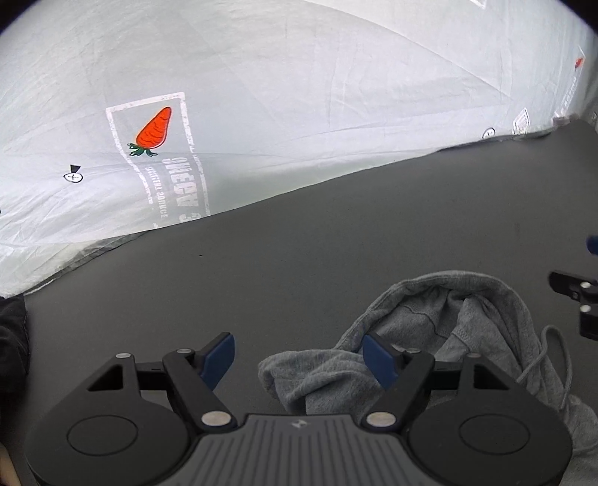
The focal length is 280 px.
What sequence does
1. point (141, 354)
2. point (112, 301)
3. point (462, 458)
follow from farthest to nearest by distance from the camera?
point (112, 301) > point (141, 354) > point (462, 458)

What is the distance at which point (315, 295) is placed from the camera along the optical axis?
0.866ft

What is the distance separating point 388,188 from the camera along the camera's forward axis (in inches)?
13.14

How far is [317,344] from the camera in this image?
0.235m

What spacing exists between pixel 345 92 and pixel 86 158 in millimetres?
292

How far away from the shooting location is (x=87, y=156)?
0.732ft

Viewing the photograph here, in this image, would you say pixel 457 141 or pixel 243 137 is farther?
pixel 457 141

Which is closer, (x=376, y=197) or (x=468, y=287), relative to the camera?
(x=468, y=287)

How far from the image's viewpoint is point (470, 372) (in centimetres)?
7.7

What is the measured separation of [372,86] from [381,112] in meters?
0.040

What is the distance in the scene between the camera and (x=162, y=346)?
260 millimetres

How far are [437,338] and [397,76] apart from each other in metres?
0.269

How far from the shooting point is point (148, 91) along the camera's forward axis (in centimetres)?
18.9

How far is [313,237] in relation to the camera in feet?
0.996

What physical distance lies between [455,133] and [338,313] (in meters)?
0.318

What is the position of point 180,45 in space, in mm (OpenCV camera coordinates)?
(-99, -191, 162)

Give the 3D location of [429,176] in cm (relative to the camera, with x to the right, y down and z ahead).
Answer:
(18.6, -13.3, 34.4)

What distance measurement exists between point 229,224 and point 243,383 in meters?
0.201

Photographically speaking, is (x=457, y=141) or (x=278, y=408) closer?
(x=278, y=408)

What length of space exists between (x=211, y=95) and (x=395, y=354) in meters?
0.255

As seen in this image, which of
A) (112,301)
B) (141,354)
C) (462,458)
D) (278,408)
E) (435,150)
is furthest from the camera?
(435,150)

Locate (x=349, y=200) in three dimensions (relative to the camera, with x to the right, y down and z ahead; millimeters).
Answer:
(63, -85, 327)

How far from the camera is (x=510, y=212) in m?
0.289
